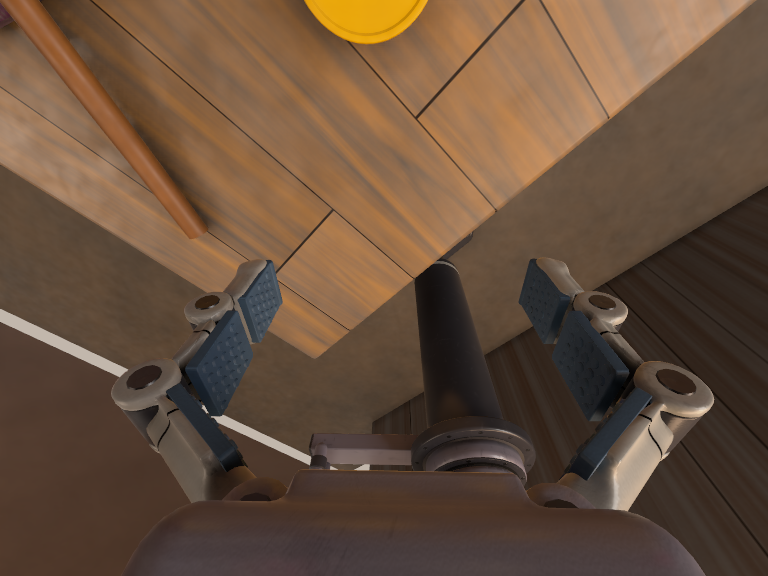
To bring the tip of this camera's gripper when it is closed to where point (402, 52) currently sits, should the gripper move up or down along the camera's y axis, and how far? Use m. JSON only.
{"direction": "up", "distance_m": 0.223}

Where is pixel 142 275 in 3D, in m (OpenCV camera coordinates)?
(-1.038, -0.054, 1.373)

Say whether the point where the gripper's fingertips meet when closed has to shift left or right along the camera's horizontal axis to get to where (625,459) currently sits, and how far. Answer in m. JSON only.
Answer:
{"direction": "right", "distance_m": 0.044}

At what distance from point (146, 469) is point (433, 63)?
2.126m

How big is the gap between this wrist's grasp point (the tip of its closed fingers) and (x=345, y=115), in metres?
0.272

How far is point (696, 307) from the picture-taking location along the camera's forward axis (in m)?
1.028

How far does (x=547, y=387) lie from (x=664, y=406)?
52.98 inches

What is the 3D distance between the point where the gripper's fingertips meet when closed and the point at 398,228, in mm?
280

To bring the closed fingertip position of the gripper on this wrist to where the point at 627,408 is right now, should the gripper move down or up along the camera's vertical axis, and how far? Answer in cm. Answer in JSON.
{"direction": "down", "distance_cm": 3.1}

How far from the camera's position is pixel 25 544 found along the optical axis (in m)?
1.226

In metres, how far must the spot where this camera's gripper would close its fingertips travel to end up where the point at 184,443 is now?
0.094

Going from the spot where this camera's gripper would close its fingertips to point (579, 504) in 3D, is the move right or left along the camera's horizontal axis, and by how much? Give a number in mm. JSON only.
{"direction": "right", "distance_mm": 28}

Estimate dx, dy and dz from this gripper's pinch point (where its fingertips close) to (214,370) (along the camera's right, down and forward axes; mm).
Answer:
(-57, 28, -46)

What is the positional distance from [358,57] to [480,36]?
4.56 inches

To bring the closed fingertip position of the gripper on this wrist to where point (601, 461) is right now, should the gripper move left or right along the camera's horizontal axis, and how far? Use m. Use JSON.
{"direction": "right", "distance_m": 0.037}

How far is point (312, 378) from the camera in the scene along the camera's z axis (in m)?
1.722

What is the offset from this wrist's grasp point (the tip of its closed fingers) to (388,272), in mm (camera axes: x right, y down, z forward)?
(0, -18, 308)

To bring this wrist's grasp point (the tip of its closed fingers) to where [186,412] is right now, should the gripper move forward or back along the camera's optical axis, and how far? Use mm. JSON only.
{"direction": "back", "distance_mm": 65}

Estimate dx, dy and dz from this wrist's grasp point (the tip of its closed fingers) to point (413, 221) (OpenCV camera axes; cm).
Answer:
(3.1, -8.1, 26.4)

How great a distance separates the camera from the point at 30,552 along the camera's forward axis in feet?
4.012
